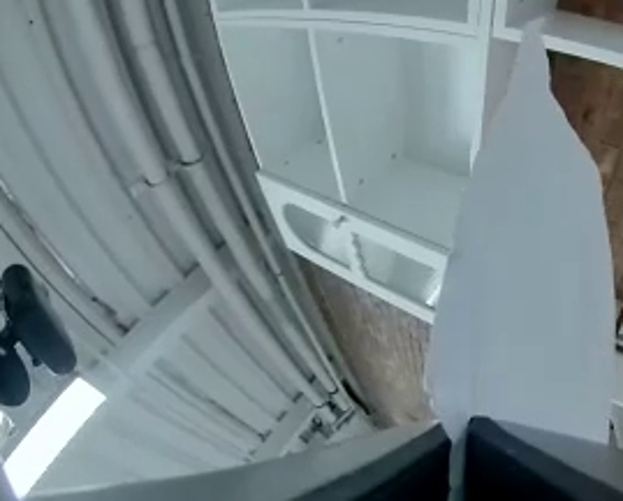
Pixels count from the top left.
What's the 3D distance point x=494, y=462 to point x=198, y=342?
260.2 centimetres.
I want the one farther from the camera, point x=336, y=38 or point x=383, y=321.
Point x=383, y=321.
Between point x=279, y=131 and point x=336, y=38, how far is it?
41.5 centimetres.
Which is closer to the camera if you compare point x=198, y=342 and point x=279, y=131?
Point x=279, y=131.
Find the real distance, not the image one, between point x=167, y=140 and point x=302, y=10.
120.8 centimetres.
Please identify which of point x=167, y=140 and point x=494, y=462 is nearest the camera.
Point x=494, y=462.
